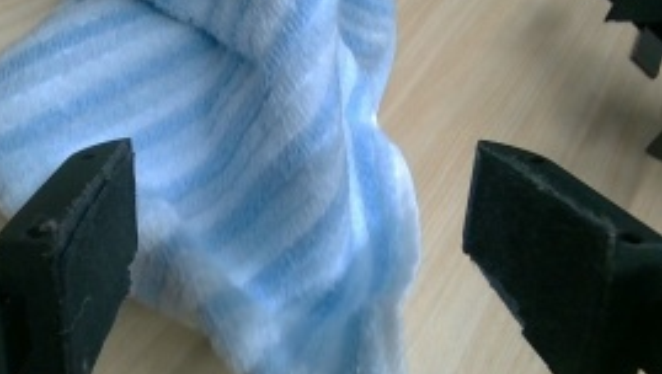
Can you tell how far point (616, 225) is from the camera? Use cm.
=> About 7.5 centimeters from the camera.
Determine whether point (267, 97) is located at a distance greater than 6 centimeters from the camera. Reply YES or NO.
=> YES
depth of point (126, 126)
Use cm.
=> 15.1 centimeters.
Find the real distance, not the image one, between point (611, 175) and point (493, 362). Use cm.
=> Roughly 15.0 centimeters in a straight line.
From this vantage point, how far off is point (262, 18)? Use cm.
=> Maybe 12.9 centimeters.
Please report the distance between the lens and point (493, 362). Use cm.
=> Approximately 22.4 centimeters.
